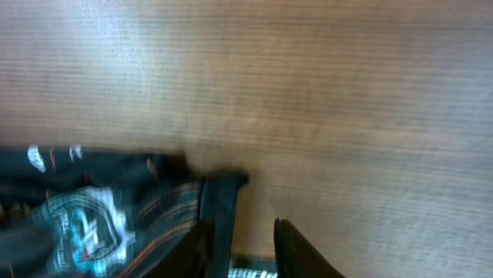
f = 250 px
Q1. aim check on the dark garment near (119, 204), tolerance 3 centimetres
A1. no

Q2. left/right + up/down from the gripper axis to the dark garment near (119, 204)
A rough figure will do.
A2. 3 inches left / 1 inch down

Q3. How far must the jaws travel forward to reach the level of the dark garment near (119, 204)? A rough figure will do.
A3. 2 inches

